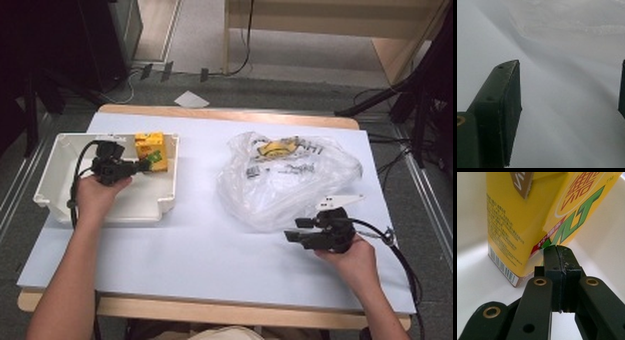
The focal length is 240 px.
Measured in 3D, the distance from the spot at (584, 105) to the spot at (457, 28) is 109mm.
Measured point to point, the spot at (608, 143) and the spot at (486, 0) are 134mm apart.
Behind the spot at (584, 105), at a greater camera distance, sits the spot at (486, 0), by 53mm.
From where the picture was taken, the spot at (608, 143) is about 116mm away.
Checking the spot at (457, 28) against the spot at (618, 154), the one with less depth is the spot at (618, 154).
